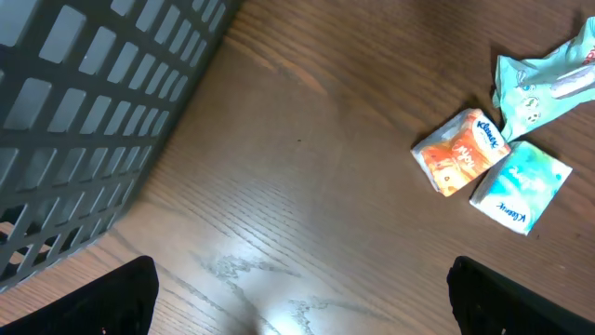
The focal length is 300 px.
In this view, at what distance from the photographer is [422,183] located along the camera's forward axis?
0.308 metres

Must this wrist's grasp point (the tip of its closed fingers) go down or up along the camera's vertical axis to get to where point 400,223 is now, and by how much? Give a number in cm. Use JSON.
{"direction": "down", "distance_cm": 2.3}

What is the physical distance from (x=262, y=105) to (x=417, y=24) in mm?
178

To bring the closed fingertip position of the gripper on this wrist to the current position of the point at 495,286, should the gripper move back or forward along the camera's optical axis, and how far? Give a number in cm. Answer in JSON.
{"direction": "back", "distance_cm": 2.2}

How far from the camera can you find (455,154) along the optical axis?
0.892 feet

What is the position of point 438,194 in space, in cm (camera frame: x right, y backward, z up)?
(14.2, -30.7, -2.6)

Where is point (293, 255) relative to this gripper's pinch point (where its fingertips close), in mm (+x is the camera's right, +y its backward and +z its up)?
(-6, -223, -58)

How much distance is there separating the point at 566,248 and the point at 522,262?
0.146 ft

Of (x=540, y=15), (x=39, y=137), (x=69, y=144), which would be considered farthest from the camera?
(x=540, y=15)

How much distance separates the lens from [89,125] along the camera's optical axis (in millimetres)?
183

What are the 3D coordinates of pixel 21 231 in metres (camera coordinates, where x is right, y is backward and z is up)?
(-0.160, -0.172, -0.036)

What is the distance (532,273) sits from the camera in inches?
11.95

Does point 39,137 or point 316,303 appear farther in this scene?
point 316,303

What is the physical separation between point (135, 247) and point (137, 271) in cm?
28.4

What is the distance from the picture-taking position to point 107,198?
0.839ft

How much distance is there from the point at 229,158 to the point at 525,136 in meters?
0.302

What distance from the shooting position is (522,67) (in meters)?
0.271

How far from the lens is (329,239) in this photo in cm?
31.5

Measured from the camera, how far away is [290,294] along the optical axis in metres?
0.319

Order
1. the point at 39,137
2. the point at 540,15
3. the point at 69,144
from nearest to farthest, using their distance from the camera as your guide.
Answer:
the point at 39,137, the point at 69,144, the point at 540,15

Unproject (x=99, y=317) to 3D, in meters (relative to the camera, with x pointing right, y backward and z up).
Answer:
(-0.047, -0.070, -0.035)

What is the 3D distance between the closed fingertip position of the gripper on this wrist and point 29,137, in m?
0.147

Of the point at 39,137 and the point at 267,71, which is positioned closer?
the point at 39,137

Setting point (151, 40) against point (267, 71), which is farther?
point (267, 71)

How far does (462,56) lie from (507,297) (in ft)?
0.974

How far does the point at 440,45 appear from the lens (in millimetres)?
303

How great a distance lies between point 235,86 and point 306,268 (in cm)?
20.5
